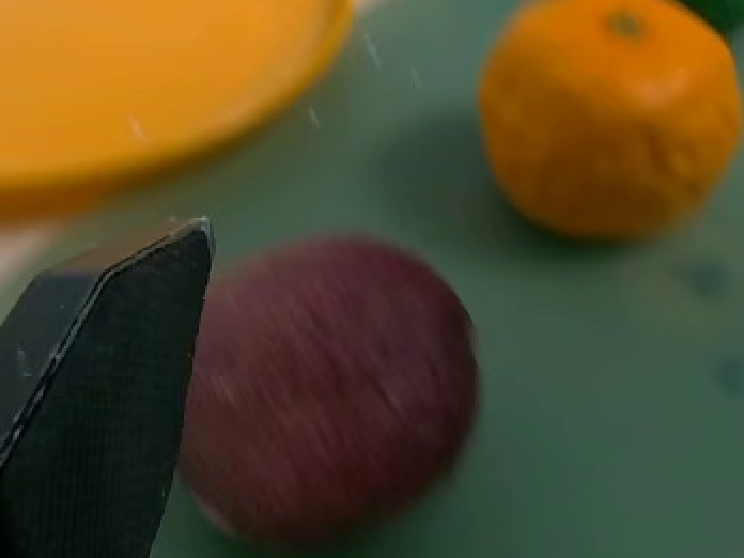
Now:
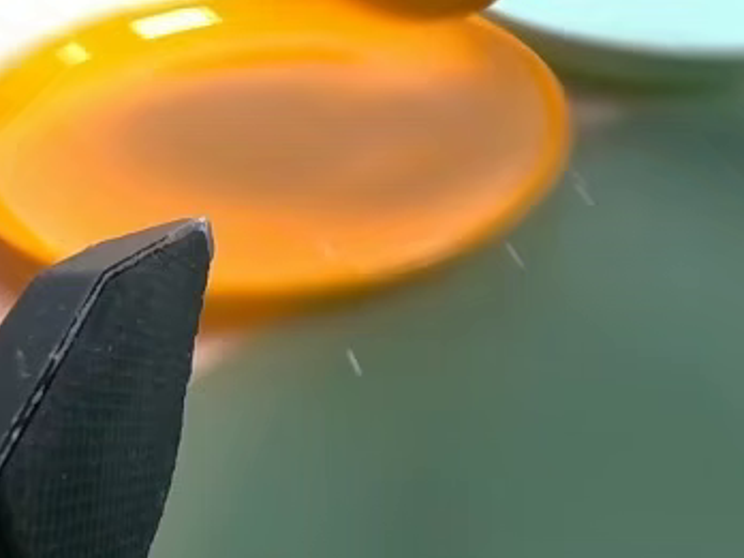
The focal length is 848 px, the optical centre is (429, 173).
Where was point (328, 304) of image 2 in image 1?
[145, 178]
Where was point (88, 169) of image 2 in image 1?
out of view
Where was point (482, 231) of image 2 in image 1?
[279, 97]
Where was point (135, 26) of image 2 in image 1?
out of view
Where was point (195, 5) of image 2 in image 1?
out of view
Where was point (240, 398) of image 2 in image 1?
hidden
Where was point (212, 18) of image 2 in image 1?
out of view
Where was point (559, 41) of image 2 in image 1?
out of view
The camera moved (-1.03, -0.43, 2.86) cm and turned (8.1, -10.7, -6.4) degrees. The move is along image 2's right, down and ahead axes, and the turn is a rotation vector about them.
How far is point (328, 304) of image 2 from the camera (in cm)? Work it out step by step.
In image 1: (145, 178)
Lens distortion: small
Corrected for the turn = (145, 178) rotated by (-8.1, 10.7, 6.4) degrees = (306, 274)
Disparity in y = 274 - 304 = -30 px
Pixels from centre = 274 - 173 = 101 px
Depth = (focal length * move down - pixels from centre * move ahead) / disparity = (848 * (-0.43) - 101 * 2.86) / (-30) = (-364.64 - 288.86) / (-30) = -653.5 / (-30) = 21.8 cm
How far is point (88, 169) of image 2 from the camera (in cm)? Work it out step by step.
In image 1: out of view, so can't triangulate
Depth ≈ 26.1 cm
